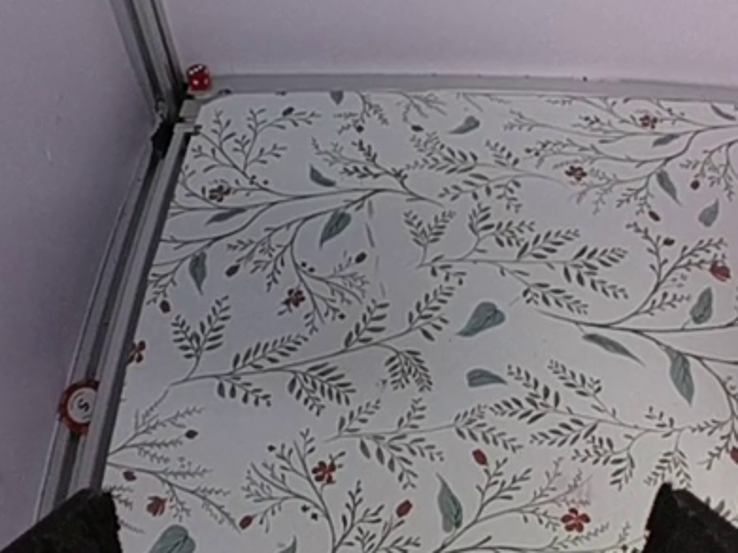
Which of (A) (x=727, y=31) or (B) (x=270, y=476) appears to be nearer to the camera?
(B) (x=270, y=476)

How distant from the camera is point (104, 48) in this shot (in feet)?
1.450

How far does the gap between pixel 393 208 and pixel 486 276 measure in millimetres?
81

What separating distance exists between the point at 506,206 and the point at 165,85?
1.036 ft

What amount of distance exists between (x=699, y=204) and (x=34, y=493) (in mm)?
505

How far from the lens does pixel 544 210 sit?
1.418ft

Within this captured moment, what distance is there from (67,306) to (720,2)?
22.13 inches

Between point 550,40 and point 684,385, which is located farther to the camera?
point 550,40

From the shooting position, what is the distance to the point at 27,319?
37.2cm

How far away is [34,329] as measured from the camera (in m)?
0.382

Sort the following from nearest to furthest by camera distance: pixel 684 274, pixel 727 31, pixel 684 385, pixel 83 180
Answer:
pixel 684 385, pixel 684 274, pixel 83 180, pixel 727 31

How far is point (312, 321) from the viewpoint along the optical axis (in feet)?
1.293

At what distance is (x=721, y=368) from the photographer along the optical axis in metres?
0.359

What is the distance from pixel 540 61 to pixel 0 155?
42.6 cm

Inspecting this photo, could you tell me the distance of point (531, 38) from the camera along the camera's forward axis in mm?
497

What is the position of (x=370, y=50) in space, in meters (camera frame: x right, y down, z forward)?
(0.001, -0.190, 0.519)

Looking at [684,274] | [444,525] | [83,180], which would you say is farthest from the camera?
[83,180]

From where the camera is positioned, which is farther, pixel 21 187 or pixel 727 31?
pixel 727 31

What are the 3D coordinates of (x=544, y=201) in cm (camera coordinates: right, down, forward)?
(12.3, -5.2, 43.6)

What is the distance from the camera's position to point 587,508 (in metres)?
0.323

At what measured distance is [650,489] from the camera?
1.063 ft

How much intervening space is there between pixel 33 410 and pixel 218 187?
20.4 centimetres

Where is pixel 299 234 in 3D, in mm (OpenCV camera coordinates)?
(-47, -28, 430)
